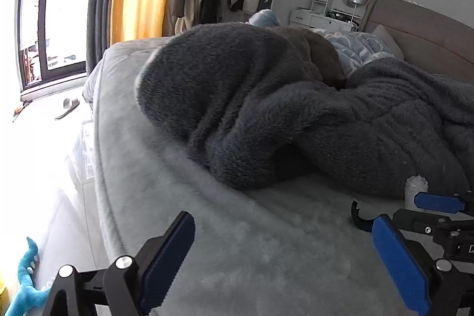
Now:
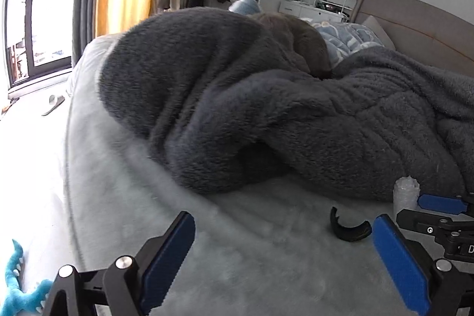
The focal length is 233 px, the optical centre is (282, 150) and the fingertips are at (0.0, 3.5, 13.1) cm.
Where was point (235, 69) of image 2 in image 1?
[269, 80]
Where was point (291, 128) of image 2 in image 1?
[321, 131]
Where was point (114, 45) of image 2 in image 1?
[154, 53]
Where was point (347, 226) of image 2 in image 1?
[365, 219]
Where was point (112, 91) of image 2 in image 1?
[154, 96]
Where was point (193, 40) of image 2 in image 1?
[232, 53]
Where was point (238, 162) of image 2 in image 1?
[273, 162]
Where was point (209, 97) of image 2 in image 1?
[250, 104]
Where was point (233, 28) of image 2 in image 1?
[264, 43]
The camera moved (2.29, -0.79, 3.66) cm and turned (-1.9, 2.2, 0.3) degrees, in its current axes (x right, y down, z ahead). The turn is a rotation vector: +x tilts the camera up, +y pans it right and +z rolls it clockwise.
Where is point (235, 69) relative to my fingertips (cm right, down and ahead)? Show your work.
Match in image 1: (269, 80)
Lens distortion: too large to triangulate
Depth ≈ 22.8 cm
Right of the camera ≈ -4.8 cm
Down from the camera ≈ -8.4 cm
From the fingertips = (right, down, depth) - fingertips = (-4.8, -8.4, 22.8) - (0.0, 3.5, 13.1) = (-4.8, -11.9, 9.7) cm
Would the fingertips close on that exact spot? no
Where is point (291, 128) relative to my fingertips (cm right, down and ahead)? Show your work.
Match in image 1: (321, 131)
Lens distortion: small
With the camera's turn undone = (321, 131) rotated by (1.9, -2.2, -0.3) degrees = (312, 123)
Shift in x = 312 - 291 = 21 px
Pixels from centre = 312 - 282 = 30 px
Depth = (focal length · move right - pixels from centre · move ahead) / shift = (233 · 2.29 - 30 · 3.66) / 21 = (533.57 - 109.8) / 21 = 423.77 / 21 = 20.2 cm
Right of the camera = (x - centre x) · depth / focal length = (291 - 282) · 20.2 / 233 = 0.8 cm
Down from the camera = (y - centre y) · depth / focal length = (128 - 150) · 20.2 / 233 = -1.9 cm
From the fingertips = (right, down, depth) - fingertips = (0.8, -1.9, 20.2) - (0.0, 3.5, 13.1) = (0.8, -5.4, 7.1) cm
Would the fingertips close on that exact spot? no
